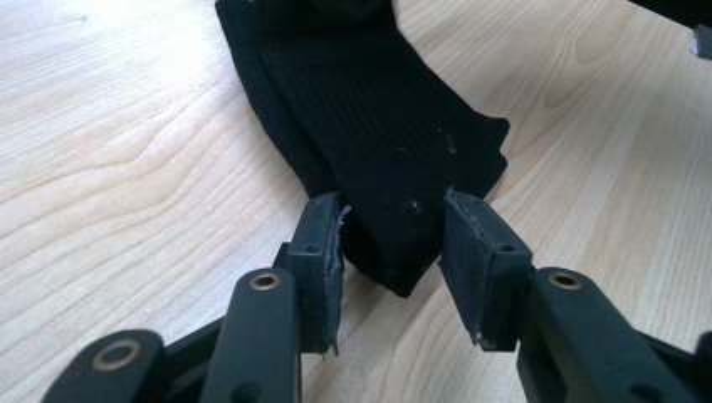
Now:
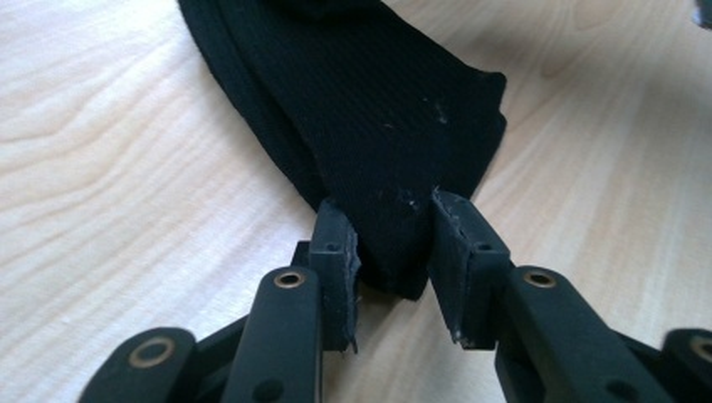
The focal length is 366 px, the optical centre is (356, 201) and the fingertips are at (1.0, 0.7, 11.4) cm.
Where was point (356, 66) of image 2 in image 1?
[379, 101]
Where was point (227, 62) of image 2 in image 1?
[262, 95]
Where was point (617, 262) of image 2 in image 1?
[614, 273]
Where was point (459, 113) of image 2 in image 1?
[466, 147]
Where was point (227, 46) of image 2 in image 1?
[263, 82]
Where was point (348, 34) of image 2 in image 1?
[371, 73]
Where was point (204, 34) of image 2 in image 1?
[243, 73]
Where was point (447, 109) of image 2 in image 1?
[456, 143]
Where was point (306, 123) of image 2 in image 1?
[327, 143]
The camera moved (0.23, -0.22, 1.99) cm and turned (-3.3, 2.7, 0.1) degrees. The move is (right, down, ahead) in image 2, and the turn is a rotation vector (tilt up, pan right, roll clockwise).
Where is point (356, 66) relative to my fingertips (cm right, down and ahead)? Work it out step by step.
Same point in image 1: (379, 101)
Lens distortion: small
Corrected for the turn = (379, 101) rotated by (3.3, -2.7, -0.1) degrees = (362, 78)
Disparity in y = 78 − 66 = 12 px
Pixels from centre = 78 − 201 = -123 px
Depth = (focal length × move down − pixels from centre × move ahead) ÷ disparity = (366 × (-0.22) − (-123) × 1.99) ÷ 12 = (-80.52 − (-244.77)) ÷ 12 = 164.25 ÷ 12 = 13.7 cm
Right of the camera = (x − centre x) × depth ÷ focal length = (356 − 356) × 13.7 ÷ 366 = 0.0 cm
Down from the camera = (y − centre y) × depth ÷ focal length = (66 − 201) × 13.7 ÷ 366 = -5.1 cm
Offset = (right, down, depth) − fingertips = (0.0, -5.1, 13.7) − (1.0, 0.7, 11.4) = (-1.0, -5.8, 2.3) cm
Would closing now pinch that exact spot? no
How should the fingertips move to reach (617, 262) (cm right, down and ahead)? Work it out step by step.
Same point in image 1: (614, 273)
Lens distortion: small
Corrected for the turn = (614, 273) rotated by (3.3, -2.7, -0.1) degrees = (587, 249)
Disparity in x = 587 − 617 = -30 px
Pixels from centre = 587 − 356 = 231 px
Depth = (focal length × move right − pixels from centre × move ahead) ÷ disparity = (366 × 0.23 − 231 × 1.99) ÷ (-30) = (84.18 − 459.69) ÷ (-30) = -375.51 ÷ (-30) = 12.5 cm
Right of the camera = (x − centre x) × depth ÷ focal length = (617 − 356) × 12.5 ÷ 366 = 8.9 cm
Down from the camera = (y − centre y) × depth ÷ focal length = (262 − 201) × 12.5 ÷ 366 = 2.1 cm
Offset = (right, down, depth) − fingertips = (8.9, 2.1, 12.5) − (1.0, 0.7, 11.4) = (7.9, 1.4, 1.1) cm
Would closing now pinch that exact spot? no
